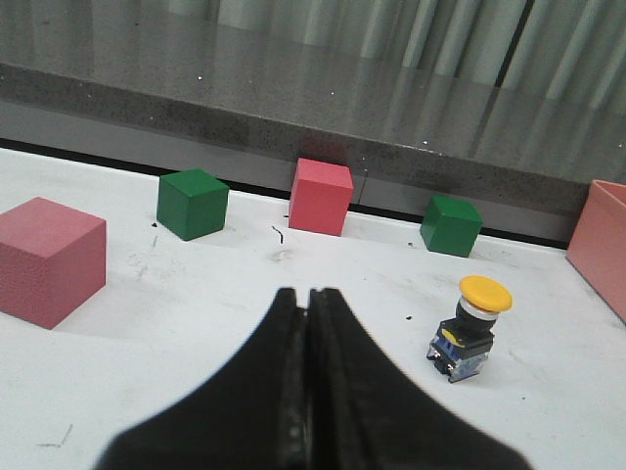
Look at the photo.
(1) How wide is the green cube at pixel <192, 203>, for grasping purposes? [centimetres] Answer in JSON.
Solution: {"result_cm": 6.4}
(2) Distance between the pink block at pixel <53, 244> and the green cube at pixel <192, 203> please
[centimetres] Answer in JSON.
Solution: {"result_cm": 14.1}
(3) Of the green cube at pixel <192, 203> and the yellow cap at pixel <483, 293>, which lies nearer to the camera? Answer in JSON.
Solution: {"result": "yellow cap"}
